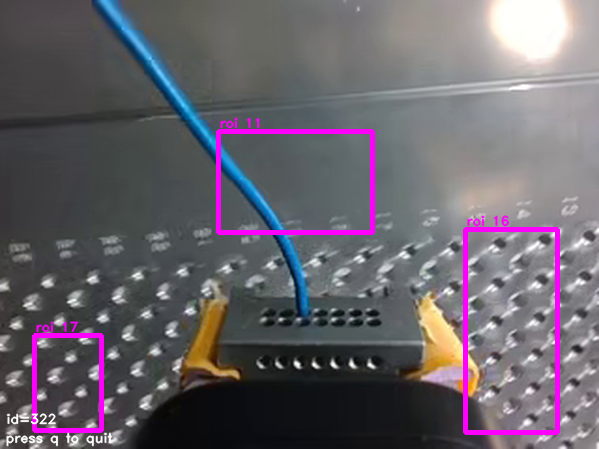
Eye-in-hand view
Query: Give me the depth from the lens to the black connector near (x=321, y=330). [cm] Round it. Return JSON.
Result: {"value_cm": 11}
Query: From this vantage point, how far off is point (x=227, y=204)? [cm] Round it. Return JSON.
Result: {"value_cm": 24}
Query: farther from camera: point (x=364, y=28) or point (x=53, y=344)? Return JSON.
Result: {"value": "point (x=53, y=344)"}
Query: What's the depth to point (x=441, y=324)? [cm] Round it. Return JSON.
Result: {"value_cm": 12}
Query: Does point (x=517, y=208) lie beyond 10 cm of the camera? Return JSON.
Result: {"value": true}
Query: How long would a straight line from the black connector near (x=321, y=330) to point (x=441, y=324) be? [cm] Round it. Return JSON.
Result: {"value_cm": 3}
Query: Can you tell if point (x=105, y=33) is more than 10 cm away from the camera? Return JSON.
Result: {"value": true}
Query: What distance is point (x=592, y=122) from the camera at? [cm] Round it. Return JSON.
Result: {"value_cm": 23}
